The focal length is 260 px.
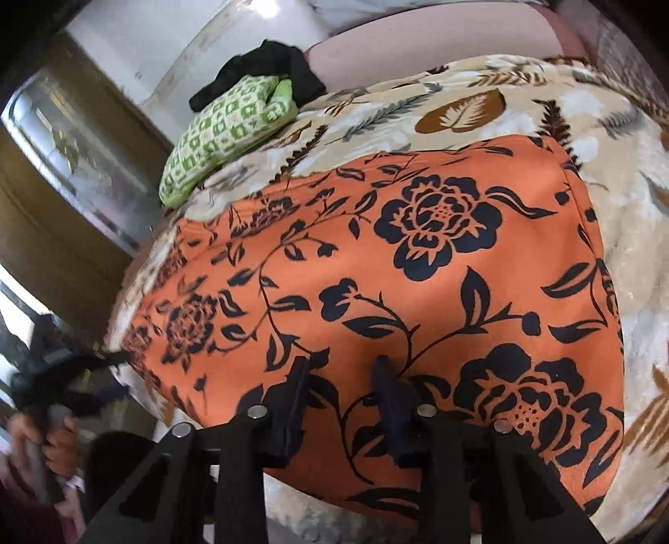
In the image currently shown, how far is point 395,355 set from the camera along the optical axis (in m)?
0.11

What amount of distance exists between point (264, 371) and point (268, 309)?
0.04 meters

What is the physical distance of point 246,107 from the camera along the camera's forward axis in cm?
43.8

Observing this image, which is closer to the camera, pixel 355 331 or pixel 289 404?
pixel 289 404

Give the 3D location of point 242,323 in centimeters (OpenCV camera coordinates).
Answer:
(-6.0, 1.8, 15.3)

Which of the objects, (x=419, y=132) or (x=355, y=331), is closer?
(x=355, y=331)

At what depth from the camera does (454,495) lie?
42 millimetres

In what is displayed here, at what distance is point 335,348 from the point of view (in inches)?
4.74

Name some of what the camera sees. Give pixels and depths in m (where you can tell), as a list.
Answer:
- blanket (606, 176)
- dark cloth (268, 63)
- orange floral garment (418, 272): 0.118 m
- patterned cushion (226, 134): 0.475 m

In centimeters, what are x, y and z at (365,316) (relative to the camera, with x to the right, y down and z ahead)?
(1.2, 1.0, 12.2)

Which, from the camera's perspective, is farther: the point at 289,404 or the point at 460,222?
the point at 460,222

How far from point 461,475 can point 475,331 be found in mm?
66

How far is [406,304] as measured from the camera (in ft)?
0.38

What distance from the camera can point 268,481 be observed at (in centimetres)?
12.2

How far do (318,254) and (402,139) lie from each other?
0.743 feet

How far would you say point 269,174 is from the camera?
39.3cm

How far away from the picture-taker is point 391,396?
8.5cm

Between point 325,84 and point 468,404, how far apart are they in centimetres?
65.3
